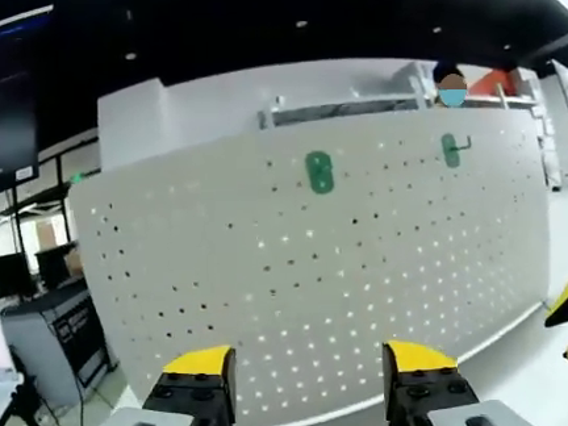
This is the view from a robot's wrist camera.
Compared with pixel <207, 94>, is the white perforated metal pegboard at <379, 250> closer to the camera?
yes

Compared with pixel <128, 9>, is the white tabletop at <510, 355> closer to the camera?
yes

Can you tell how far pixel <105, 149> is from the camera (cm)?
238.6

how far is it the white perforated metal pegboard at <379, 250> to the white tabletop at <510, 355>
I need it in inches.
11.3

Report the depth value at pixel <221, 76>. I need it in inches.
106.7

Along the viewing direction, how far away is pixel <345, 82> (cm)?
283.8

